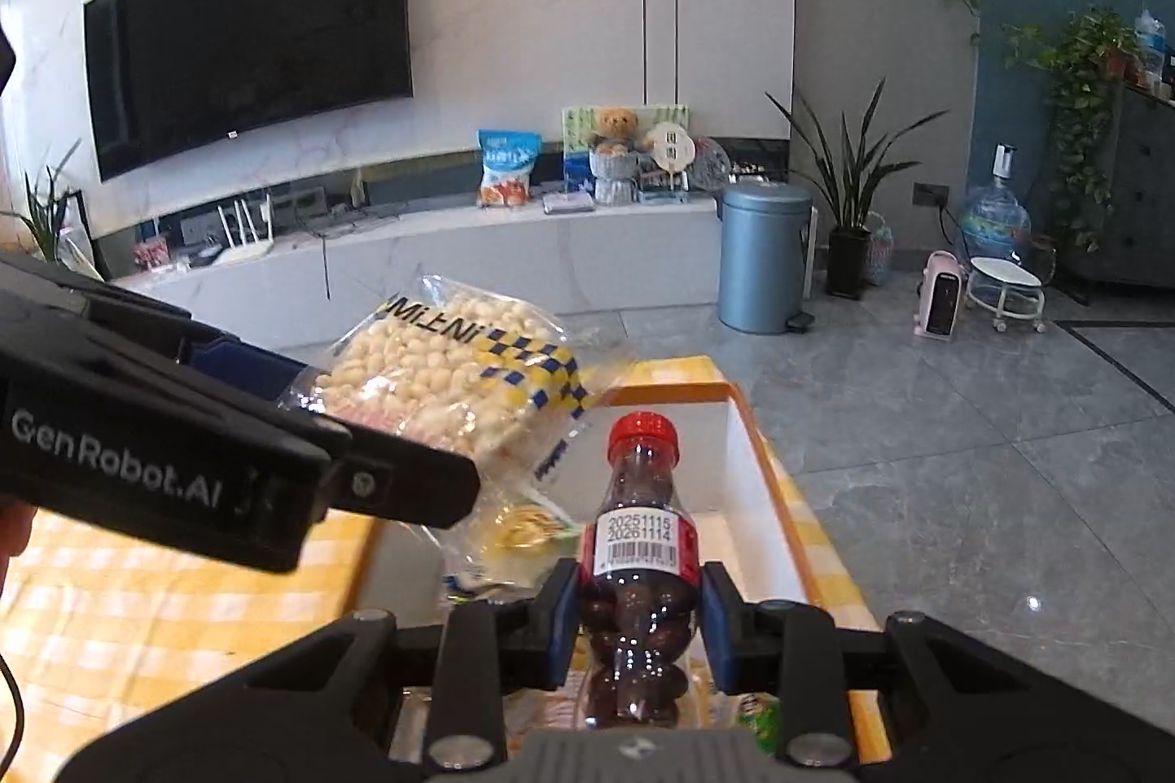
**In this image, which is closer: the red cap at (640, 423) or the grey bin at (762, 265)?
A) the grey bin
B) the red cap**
B) the red cap

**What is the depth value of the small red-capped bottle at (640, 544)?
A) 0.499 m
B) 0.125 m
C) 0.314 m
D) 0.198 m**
B) 0.125 m

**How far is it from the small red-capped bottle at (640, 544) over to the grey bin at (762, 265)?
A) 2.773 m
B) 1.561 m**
B) 1.561 m

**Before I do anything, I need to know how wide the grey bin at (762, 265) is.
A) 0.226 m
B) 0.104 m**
A) 0.226 m

